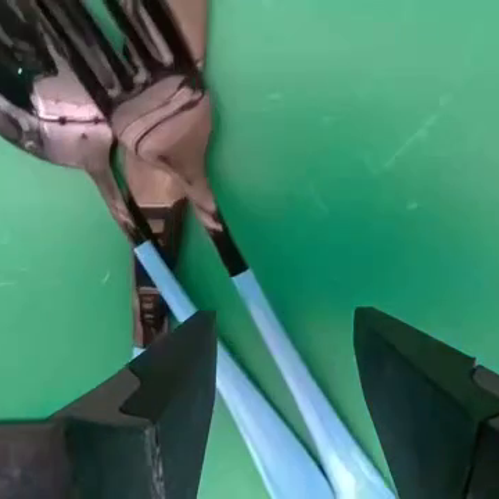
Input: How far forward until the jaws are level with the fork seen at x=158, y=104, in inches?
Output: ~0.3 inches
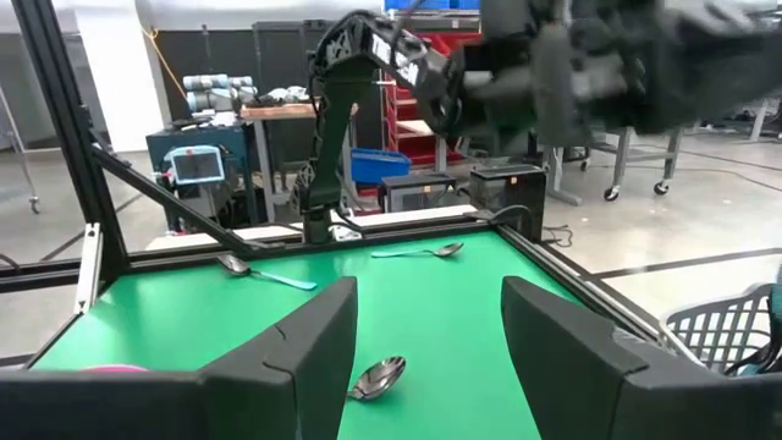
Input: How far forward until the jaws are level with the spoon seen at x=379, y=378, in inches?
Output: ~9.2 inches
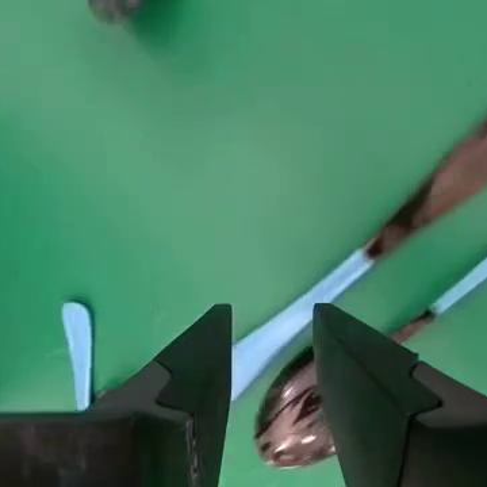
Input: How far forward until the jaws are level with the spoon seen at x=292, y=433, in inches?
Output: ~1.8 inches
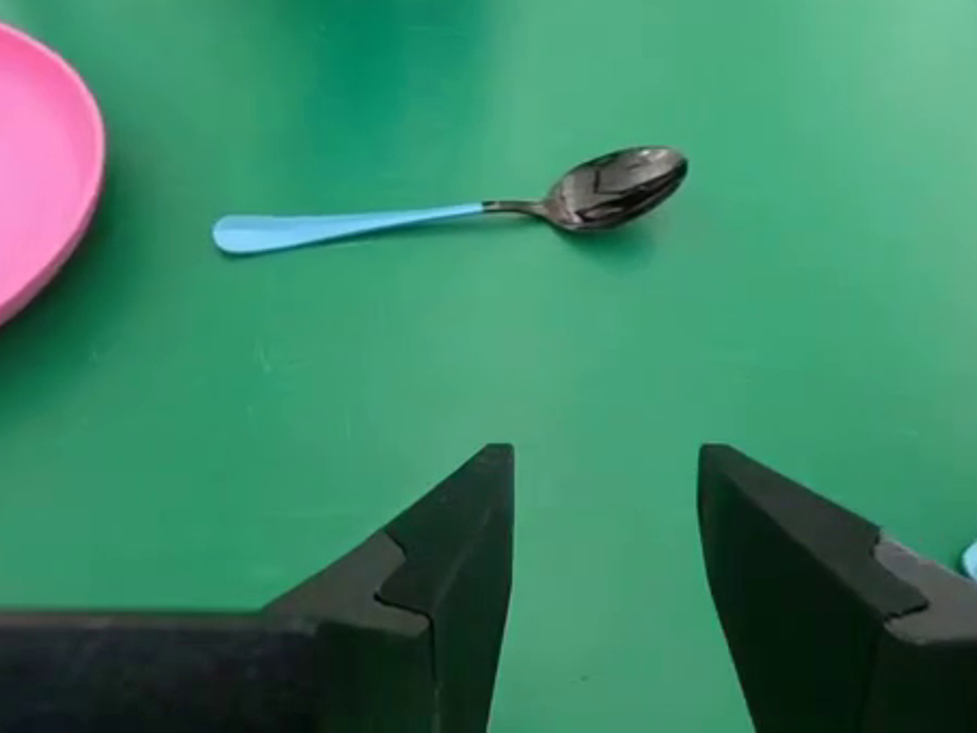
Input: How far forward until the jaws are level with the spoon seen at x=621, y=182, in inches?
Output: ~8.4 inches
